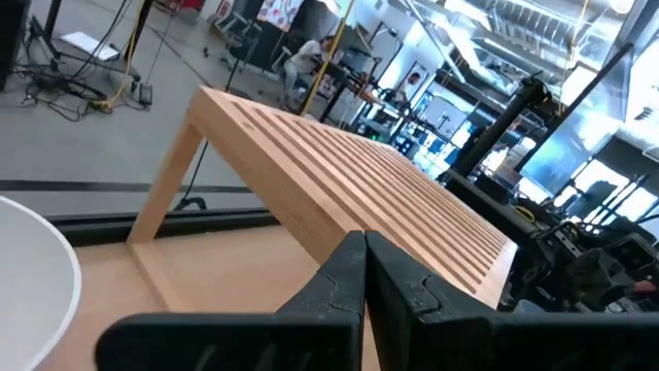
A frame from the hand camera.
- sideways move to the white bowl near column 39, row 267: 18cm left
- forward gap from the fingertips along the tool axis to the white bowl near column 39, row 267: 7cm
- TCP vertical move in camera frame for the white bowl near column 39, row 267: down
